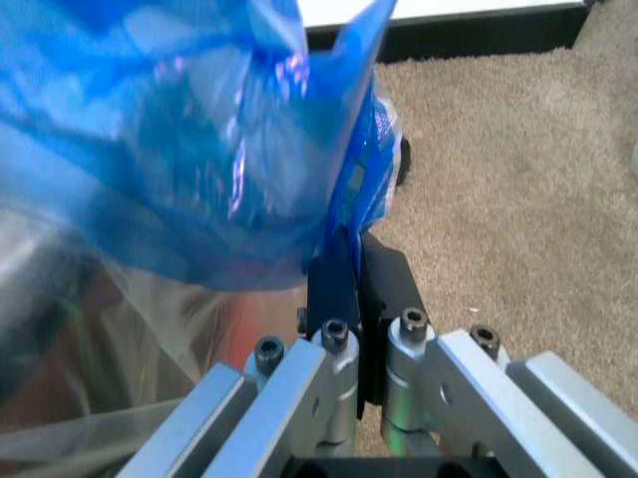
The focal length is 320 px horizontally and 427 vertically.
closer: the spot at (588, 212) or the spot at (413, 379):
spot at (413, 379)
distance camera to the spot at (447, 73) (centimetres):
46.1
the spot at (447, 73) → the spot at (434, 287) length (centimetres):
26.0
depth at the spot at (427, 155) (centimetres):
40.6
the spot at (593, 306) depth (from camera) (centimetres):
31.5
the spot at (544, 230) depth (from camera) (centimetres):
35.3
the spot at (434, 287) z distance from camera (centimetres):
33.4
